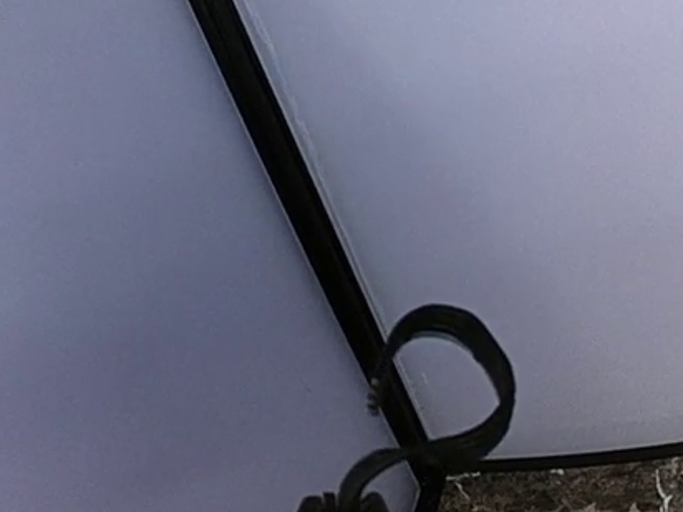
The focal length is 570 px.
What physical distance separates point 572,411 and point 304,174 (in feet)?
1.426

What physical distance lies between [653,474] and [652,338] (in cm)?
18.2

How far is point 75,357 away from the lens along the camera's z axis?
1.120 ft

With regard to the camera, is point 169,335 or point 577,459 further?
point 577,459

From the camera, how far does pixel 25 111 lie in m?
0.328

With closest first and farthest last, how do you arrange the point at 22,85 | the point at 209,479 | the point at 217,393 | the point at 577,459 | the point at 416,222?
the point at 22,85
the point at 209,479
the point at 217,393
the point at 416,222
the point at 577,459

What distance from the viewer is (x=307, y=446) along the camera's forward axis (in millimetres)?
560

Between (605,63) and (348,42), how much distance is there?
9.20 inches

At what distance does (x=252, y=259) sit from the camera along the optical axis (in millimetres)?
534

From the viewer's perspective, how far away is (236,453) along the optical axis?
0.466 meters

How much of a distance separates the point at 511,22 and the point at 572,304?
30.0cm

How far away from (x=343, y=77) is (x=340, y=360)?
31.5 centimetres

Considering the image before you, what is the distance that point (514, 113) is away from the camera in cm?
48.6

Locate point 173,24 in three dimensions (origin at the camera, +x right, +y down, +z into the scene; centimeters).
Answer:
(-15.4, -21.0, 47.3)

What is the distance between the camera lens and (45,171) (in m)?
0.339

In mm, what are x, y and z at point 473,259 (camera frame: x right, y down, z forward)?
(138, 4, 586)

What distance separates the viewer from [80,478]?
1.062 feet

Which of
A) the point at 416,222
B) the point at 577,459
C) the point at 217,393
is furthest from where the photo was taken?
the point at 577,459

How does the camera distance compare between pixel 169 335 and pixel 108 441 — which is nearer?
pixel 108 441

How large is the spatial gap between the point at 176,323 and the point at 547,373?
432 millimetres

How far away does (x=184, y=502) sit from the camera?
1.314 ft

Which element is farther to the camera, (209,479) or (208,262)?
(208,262)

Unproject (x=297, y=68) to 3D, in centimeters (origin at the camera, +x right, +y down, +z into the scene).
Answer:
(-4.3, -18.2, 53.2)
